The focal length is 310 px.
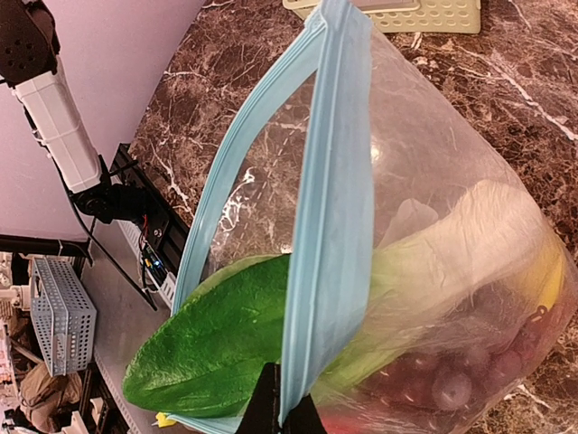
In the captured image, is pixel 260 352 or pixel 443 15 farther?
pixel 443 15

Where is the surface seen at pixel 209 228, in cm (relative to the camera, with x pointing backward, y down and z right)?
(-15.8, 0.6, -3.7)

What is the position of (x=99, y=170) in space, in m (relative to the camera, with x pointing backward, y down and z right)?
(-0.395, -0.068, -0.264)

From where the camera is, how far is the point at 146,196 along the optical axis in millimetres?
512

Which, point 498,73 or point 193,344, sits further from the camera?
point 498,73

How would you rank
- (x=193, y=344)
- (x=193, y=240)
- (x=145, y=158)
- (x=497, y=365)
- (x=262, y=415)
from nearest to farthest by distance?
(x=262, y=415) < (x=193, y=344) < (x=193, y=240) < (x=497, y=365) < (x=145, y=158)

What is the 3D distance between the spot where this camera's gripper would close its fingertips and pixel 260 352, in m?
0.025

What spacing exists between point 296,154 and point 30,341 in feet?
12.731

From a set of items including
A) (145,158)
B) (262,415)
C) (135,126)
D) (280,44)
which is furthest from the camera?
(135,126)

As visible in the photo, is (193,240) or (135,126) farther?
(135,126)

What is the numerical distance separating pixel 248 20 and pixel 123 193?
1.158ft

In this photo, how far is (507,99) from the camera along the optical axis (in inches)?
8.71

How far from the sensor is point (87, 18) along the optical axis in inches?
16.76

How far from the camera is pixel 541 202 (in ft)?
0.656

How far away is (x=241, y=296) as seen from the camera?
12.6cm

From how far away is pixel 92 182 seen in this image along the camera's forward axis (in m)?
0.391

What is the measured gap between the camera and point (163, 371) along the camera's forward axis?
0.110m

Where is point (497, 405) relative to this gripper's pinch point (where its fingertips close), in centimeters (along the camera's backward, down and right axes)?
(-10.2, 11.7, 19.5)

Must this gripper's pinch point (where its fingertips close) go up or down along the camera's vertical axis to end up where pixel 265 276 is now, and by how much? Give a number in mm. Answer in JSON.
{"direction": "up", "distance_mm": 27}

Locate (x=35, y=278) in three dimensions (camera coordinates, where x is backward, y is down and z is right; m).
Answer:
(-0.705, 0.182, -0.726)

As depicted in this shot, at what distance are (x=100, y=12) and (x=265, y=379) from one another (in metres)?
0.663

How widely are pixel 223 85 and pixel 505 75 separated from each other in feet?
1.259

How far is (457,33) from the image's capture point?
250 mm

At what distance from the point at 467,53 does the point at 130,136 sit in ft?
2.164

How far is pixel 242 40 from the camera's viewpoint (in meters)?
0.436

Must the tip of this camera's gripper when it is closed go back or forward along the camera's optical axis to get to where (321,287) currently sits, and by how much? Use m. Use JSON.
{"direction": "back", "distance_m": 0.022}

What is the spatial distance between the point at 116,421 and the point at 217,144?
0.686 metres
